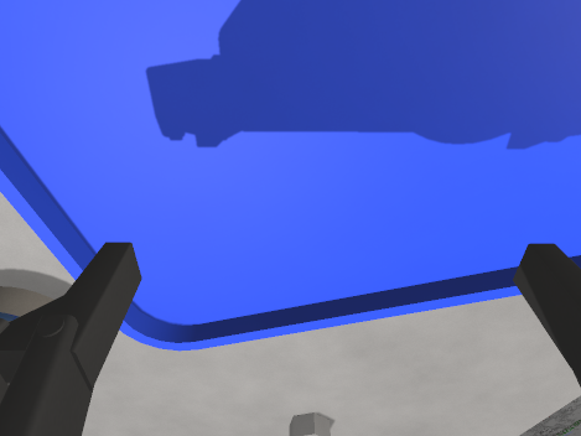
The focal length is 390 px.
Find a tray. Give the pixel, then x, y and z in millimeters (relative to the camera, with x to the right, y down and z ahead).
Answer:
(307, 87), at (6, -46, 131)

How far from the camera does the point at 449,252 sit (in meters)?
0.18

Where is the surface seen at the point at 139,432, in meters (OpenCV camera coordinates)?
(-0.110, 0.155, 0.295)

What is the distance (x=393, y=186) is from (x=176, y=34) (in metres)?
0.10

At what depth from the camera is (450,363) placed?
0.782 ft

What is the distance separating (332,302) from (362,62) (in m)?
0.12

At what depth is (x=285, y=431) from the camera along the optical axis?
29.2 centimetres

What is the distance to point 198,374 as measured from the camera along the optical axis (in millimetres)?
248

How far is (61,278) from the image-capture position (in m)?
0.20

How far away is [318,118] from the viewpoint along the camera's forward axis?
0.14 meters

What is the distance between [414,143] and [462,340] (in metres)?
0.14

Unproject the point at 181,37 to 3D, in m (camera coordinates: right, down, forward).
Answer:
(-0.035, -0.059, 0.121)

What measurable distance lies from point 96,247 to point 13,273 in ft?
0.17

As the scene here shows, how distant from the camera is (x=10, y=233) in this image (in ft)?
0.58

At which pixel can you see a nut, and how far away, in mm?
[309,429], 268 mm

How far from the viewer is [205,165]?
0.15 metres
